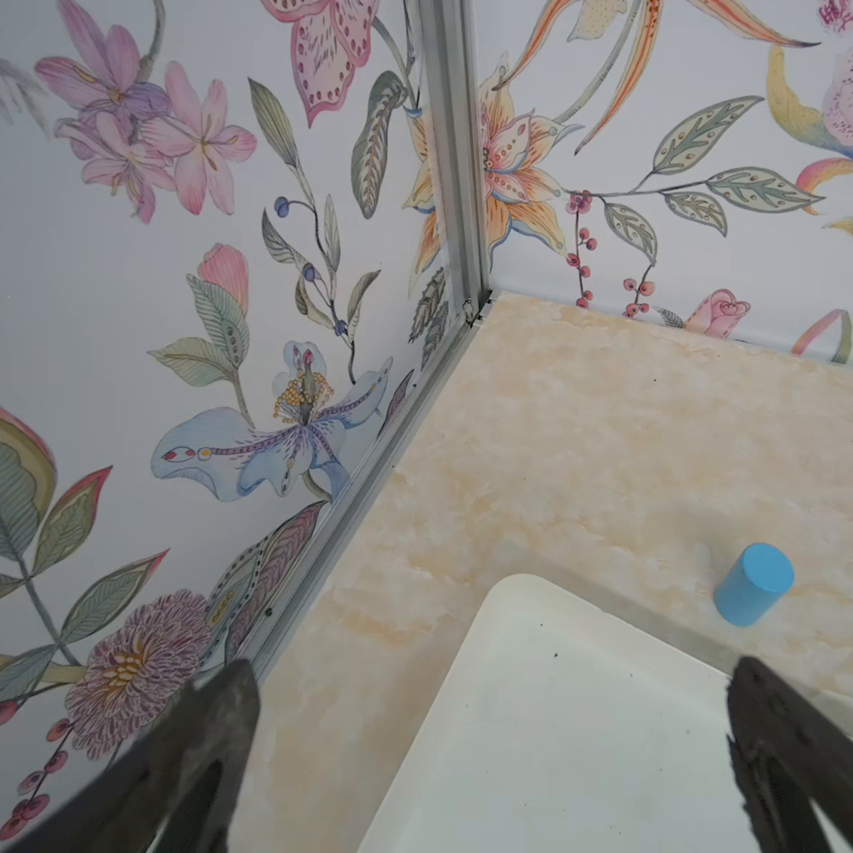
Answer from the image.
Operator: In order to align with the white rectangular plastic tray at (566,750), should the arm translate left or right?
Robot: Right, judging by the image.
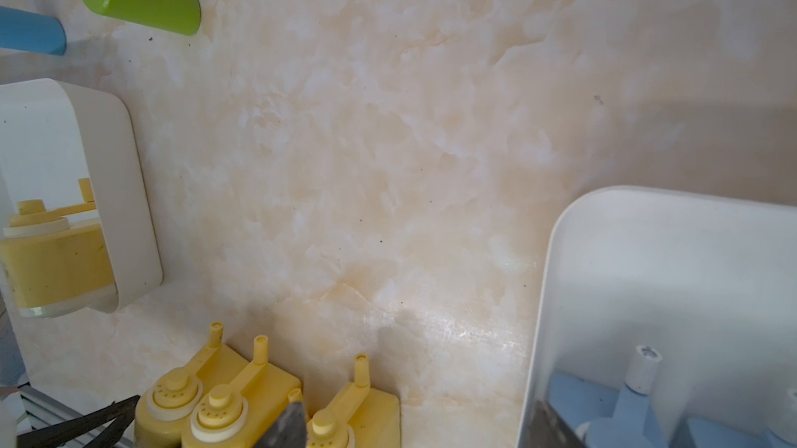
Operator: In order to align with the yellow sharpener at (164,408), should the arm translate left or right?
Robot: Left, judging by the image.
